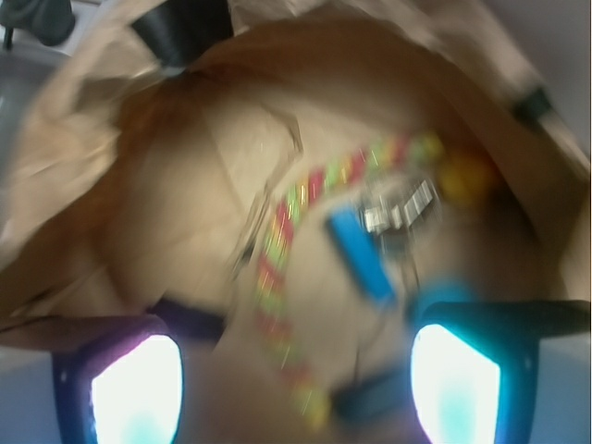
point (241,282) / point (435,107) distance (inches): 6
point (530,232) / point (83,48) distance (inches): 10
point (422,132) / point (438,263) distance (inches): 3
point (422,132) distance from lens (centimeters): 20
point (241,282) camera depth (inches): 8
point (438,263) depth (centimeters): 20
